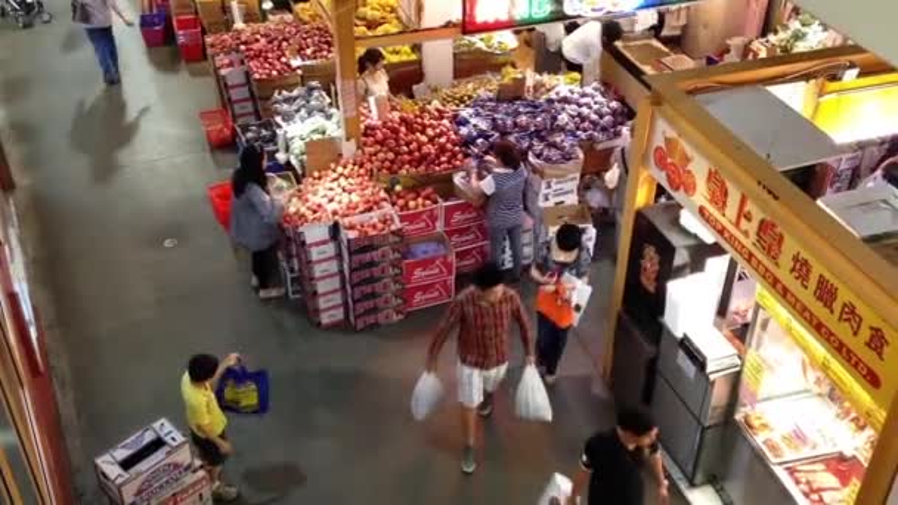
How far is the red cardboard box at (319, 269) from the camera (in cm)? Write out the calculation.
Endpoints: (303, 272), (340, 264)
Real span ≈ 32.0 cm
Apparent span = sqrt((340 - 303)^2 + (272 - 264)^2) = 38 px
Focal length ≈ 940 px
Depth = focal length * real span / apparent span = 940 * 32.0 / 38 = 791.6 cm
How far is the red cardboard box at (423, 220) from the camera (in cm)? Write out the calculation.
Endpoints: (400, 225), (443, 216)
Real span ≈ 38.8 cm
Apparent span = sqrt((443 - 400)^2 + (225 - 216)^2) = 44 px
Depth = focal length * real span / apparent span = 940 * 38.8 / 44 = 828.9 cm
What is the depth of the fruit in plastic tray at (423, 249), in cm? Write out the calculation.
Endpoints: (404, 253), (446, 247)
Real span ≈ 36.8 cm
Apparent span = sqrt((446 - 404)^2 + (253 - 247)^2) = 42 px
Depth = focal length * real span / apparent span = 940 * 36.8 / 42 = 823.6 cm
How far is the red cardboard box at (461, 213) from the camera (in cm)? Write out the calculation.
Endpoints: (443, 219), (483, 212)
Real span ≈ 36.1 cm
Apparent span = sqrt((483 - 443)^2 + (219 - 212)^2) = 41 px
Depth = focal length * real span / apparent span = 940 * 36.1 / 41 = 827.7 cm
